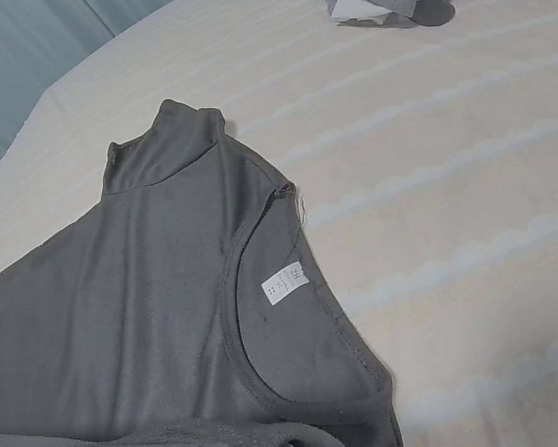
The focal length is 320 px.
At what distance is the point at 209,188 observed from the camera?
314 millimetres

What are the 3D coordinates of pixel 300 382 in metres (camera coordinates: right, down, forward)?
(0.014, 0.092, 0.176)

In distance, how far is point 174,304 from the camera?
0.249m

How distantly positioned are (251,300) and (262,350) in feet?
0.135

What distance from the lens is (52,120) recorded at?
0.803m

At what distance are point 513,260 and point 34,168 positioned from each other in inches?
33.17

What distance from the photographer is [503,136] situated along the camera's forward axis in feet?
0.770

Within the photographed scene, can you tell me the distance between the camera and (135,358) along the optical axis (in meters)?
0.227

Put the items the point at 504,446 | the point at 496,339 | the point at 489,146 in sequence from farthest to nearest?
the point at 489,146 → the point at 496,339 → the point at 504,446

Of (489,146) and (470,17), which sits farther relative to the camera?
(470,17)

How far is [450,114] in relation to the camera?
26.6cm

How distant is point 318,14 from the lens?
0.476 metres

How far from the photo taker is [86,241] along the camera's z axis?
347 millimetres

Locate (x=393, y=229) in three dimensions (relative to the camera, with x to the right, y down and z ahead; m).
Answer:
(0.080, 0.003, 0.224)

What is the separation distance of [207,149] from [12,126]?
199.1 centimetres

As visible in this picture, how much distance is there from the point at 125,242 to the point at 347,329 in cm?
24.3

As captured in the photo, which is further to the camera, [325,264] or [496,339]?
[325,264]

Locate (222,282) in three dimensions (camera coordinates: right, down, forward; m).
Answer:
(-0.043, 0.045, 0.244)

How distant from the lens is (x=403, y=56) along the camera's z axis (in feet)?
1.102

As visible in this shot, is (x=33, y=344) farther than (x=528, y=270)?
Yes

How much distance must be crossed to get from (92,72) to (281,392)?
43.81 inches

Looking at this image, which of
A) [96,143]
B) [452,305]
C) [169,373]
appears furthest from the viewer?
[96,143]

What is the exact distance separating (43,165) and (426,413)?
0.786 metres
